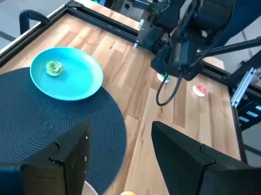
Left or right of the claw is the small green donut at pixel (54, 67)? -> left
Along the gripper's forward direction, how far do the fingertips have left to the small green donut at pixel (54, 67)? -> 414 millimeters
